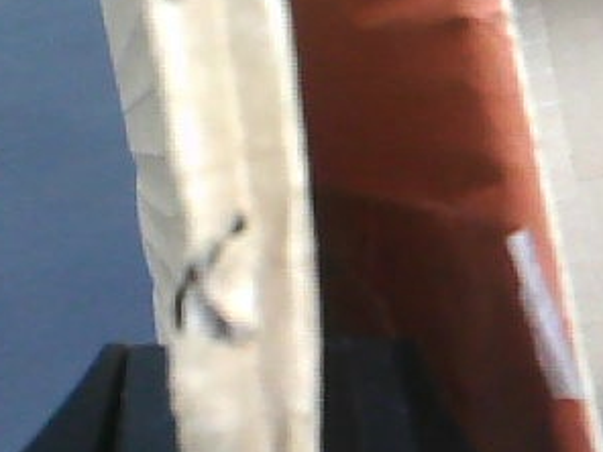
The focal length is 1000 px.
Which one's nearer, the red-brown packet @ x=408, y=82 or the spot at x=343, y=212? red-brown packet @ x=408, y=82
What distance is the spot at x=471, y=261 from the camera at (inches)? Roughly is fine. 5
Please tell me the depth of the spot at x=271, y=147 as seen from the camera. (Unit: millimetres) 80
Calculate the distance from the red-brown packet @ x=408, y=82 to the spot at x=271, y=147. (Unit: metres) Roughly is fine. 0.04
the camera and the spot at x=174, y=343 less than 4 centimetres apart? Nope
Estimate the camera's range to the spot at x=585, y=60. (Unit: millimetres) 265
